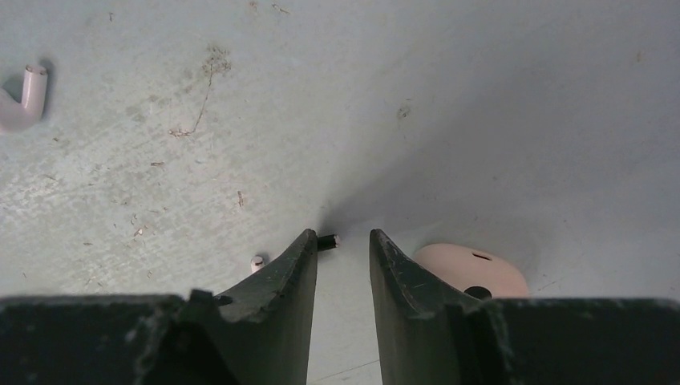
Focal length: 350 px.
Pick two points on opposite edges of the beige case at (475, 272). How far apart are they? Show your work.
True size ≈ 5.7 cm
Edges: (416, 251), (529, 292)
Apparent size = √((529 − 416)² + (292 − 251)²) = 120 px
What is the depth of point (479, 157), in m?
0.136
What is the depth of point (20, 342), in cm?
3.2
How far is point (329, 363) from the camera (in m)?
0.197
